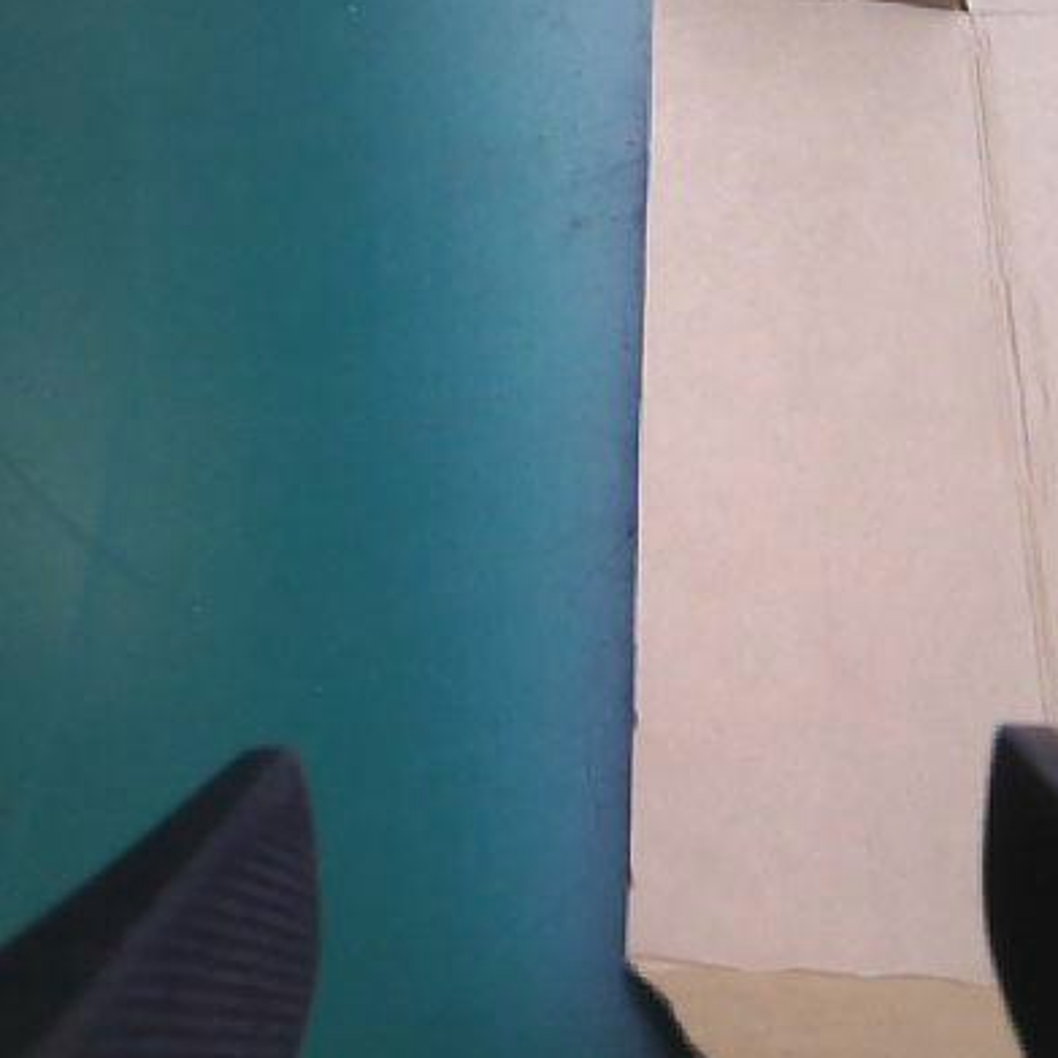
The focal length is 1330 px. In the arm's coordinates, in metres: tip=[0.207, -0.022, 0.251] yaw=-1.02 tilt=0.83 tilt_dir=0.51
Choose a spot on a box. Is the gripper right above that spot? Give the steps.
Box: pixel (999, 442)
Spot straight below the gripper: (619, 1023)
Gap right in the picture: about 0.101 m
Gap up in the picture: about 0.136 m
Picture right, in the arm's axes = (cos(yaw), sin(yaw)) = (cos(-1.02), sin(-1.02)) = (0.523, -0.852)
Picture up, in the arm's axes = (-sin(yaw), cos(yaw)) = (0.852, 0.523)
Move = gap right * picture right + gap up * picture up = 0.101 * (0.523, -0.852) + 0.136 * (0.852, 0.523) = (0.169, -0.015) m
Goal = tip + move = (0.207, -0.022) + (0.169, -0.015) = (0.376, -0.037) m
Length of the move = sqrt(0.169^2 + (-0.015)^2) = 0.170 m
Lined up (within 0.02 m)? 0.170 >= 0.02, so no
